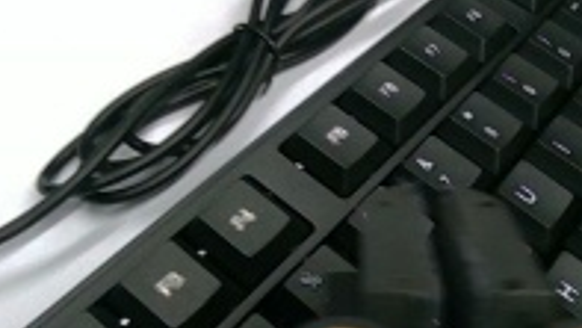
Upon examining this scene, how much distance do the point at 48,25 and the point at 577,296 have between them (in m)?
0.16

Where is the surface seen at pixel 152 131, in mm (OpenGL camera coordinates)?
(-34, 8, -166)

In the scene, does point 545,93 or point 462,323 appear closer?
point 462,323

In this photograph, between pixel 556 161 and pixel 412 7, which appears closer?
pixel 556 161

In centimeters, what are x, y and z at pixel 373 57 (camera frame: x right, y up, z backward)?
(2.1, 2.7, -16.1)

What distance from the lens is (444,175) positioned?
138mm

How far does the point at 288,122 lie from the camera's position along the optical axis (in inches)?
5.83

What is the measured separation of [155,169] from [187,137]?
1.1 cm

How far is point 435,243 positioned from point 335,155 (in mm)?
55

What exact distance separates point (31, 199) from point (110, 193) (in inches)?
0.78

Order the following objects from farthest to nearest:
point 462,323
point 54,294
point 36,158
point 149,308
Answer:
point 36,158, point 54,294, point 149,308, point 462,323

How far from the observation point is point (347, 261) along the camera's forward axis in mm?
124

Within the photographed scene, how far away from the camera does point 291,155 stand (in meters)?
0.14

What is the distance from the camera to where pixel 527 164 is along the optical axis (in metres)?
0.14

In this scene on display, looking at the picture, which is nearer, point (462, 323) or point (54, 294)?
point (462, 323)

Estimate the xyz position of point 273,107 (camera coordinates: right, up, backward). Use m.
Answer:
(-0.004, 0.015, -0.175)

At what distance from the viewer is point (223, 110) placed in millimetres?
162

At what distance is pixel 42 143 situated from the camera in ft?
0.54

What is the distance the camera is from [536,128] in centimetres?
15.2

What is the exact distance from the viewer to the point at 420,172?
138 mm

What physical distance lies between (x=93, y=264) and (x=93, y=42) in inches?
2.77

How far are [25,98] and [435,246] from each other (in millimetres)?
127

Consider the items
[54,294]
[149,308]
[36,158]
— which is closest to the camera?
[149,308]
